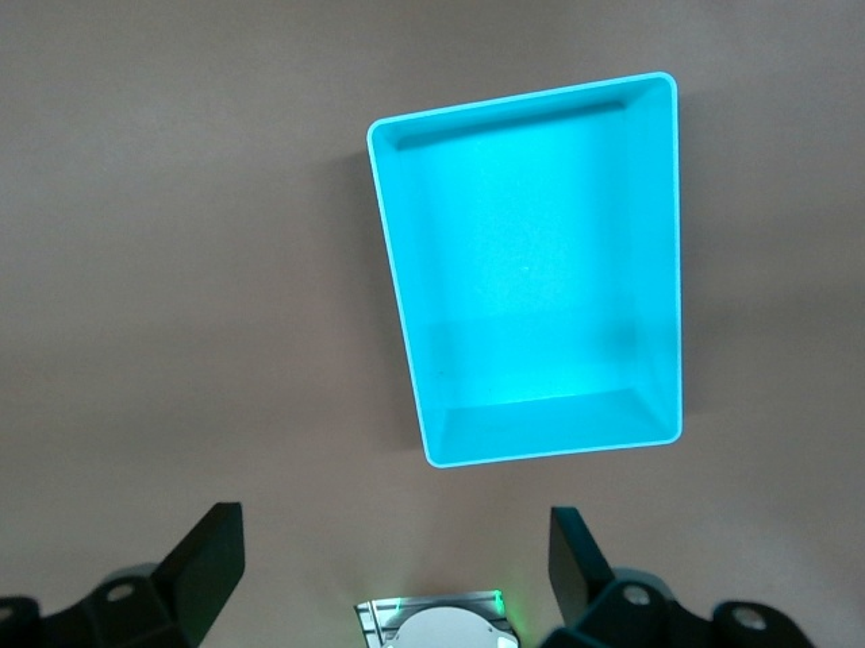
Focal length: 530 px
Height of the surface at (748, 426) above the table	0.0 cm.
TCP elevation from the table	39.8 cm.
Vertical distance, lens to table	53.4 cm.
